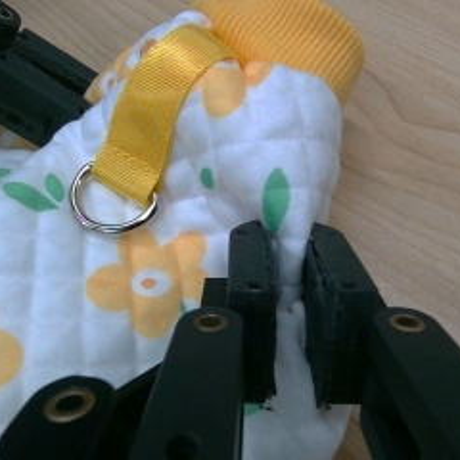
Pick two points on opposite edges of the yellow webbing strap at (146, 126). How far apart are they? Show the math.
Actual size ~ 4.1 cm
Endpoints: (111, 190), (201, 30)
Size in the image = sqrt((201 - 111)**2 + (190 - 30)**2) = 184 px
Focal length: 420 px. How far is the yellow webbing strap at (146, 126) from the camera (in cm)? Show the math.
Distance from the camera = focal length * actual size / size in the image = 420 * 4.1 / 184 = 9.4 cm
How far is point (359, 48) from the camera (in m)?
0.104
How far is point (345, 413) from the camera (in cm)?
8.5
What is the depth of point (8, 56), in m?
0.127
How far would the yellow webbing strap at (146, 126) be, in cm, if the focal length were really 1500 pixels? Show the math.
Distance from the camera = focal length * actual size / size in the image = 1500 * 4.1 / 184 = 33.4 cm
